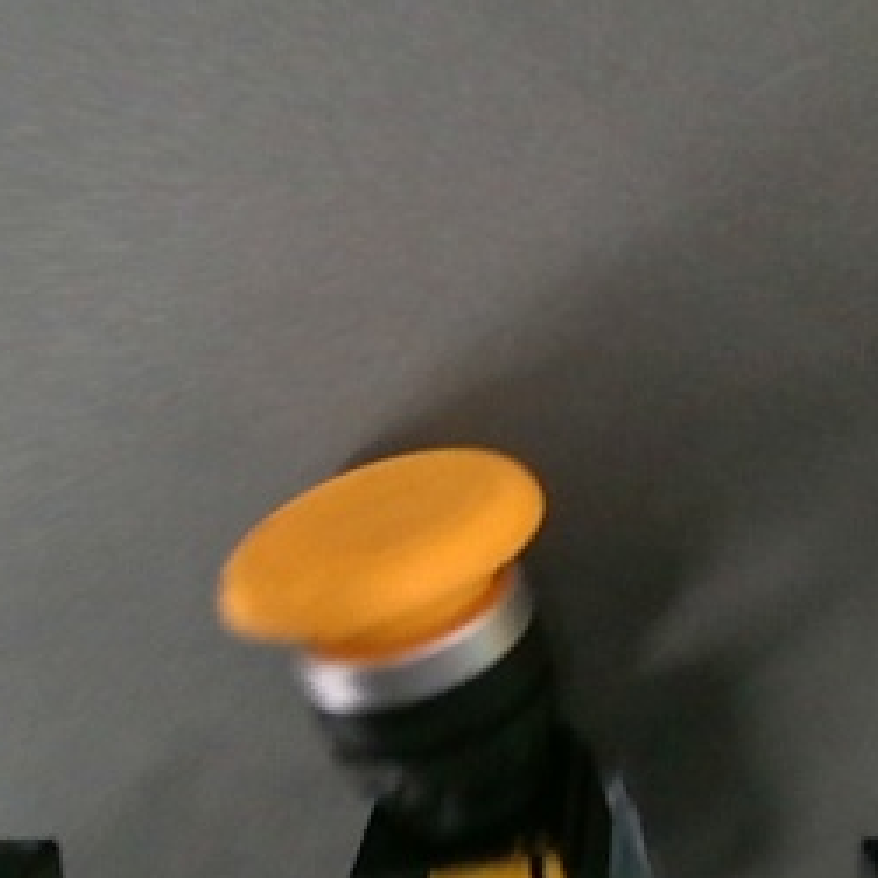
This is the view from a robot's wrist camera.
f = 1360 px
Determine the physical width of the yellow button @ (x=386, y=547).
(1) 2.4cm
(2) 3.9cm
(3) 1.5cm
2
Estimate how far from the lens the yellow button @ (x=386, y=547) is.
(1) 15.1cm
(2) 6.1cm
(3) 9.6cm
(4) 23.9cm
1
